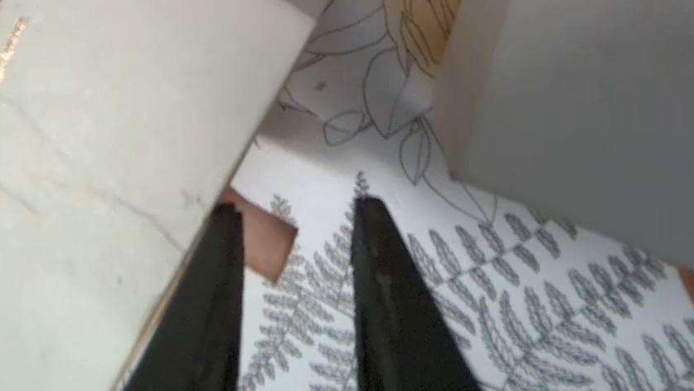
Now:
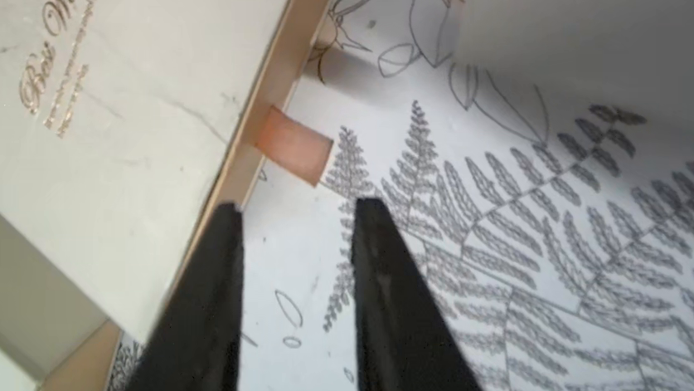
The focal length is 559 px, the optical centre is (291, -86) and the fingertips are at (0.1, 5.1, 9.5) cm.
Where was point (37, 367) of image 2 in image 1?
out of view
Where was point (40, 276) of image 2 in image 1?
out of view
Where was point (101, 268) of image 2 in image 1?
out of view
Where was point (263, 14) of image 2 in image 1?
[245, 100]
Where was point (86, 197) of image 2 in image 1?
out of view
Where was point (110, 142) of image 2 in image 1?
[20, 243]
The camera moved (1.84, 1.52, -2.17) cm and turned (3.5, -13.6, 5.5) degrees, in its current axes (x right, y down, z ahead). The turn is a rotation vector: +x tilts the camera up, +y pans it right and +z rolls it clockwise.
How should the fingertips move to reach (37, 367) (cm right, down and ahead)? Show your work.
Match in image 1: out of view, so can't triangulate
Estimated depth ≈ 13.7 cm
Right of the camera ≈ -6.3 cm
Down from the camera ≈ 10.4 cm
From the fingertips = (right, down, depth) - fingertips = (-6.3, 10.4, 13.7) - (0.1, 5.1, 9.5) = (-6.4, 5.3, 4.2) cm
Would the fingertips close on that exact spot? no
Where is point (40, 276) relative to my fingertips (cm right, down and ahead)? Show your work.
Match in image 1: out of view, so can't triangulate
Estimated depth ≈ 15.8 cm
Right of the camera ≈ -7.1 cm
Down from the camera ≈ 9.6 cm
From the fingertips = (right, down, depth) - fingertips = (-7.1, 9.6, 15.8) - (0.1, 5.1, 9.5) = (-7.2, 4.5, 6.3) cm
Would the fingertips close on that exact spot? no
